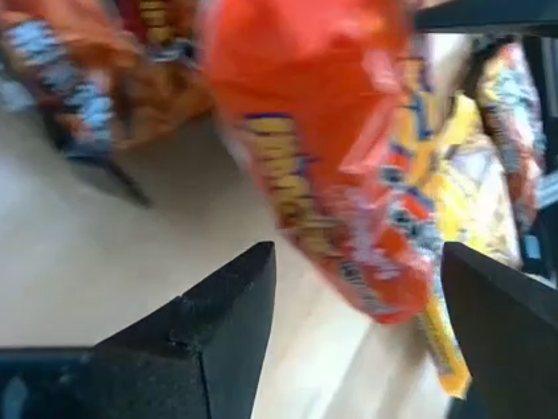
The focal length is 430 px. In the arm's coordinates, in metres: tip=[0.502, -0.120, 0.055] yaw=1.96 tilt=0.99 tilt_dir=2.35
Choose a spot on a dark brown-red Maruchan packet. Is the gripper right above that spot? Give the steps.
Dark brown-red Maruchan packet: pixel (62, 16)
Spot straight below the gripper: (337, 256)
Offset right in the image ≈ -0.053 m
Offset up in the image ≈ 0.054 m
Image right, in the arm's axes = (cos(yaw), sin(yaw)) = (cos(1.96), sin(1.96)) = (-0.379, 0.925)
Image up, in the arm's axes = (-sin(yaw), cos(yaw)) = (-0.925, -0.379)
Move = offset right × image right + offset up × image up = -0.053 × (-0.379, 0.925) + 0.054 × (-0.925, -0.379) = (-0.030, -0.069) m
Target = tip + move = (0.502, -0.120) + (-0.030, -0.069) = (0.472, -0.189) m
Length of the move = √((-0.030)² + (-0.069)²) = 0.075 m
Lined up (within 0.02 m)? 0.075 ≥ 0.02, so no
